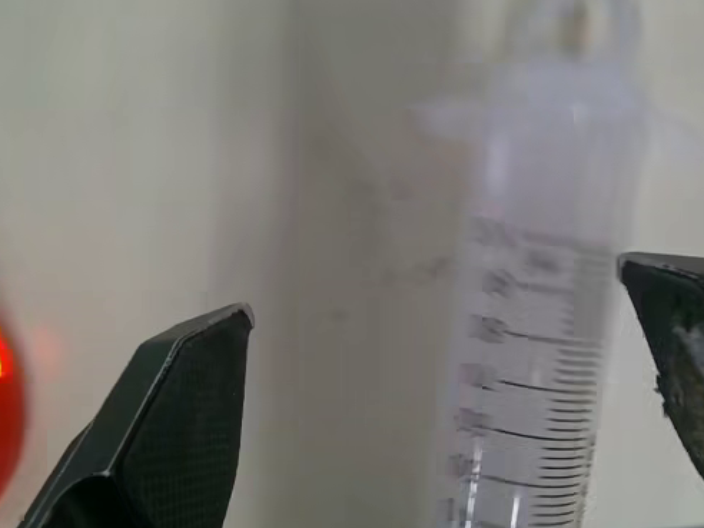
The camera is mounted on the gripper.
**Which object lies further away from the lens, the spot at pixel (128, 460) or the syringe?**
The syringe sits farther back.

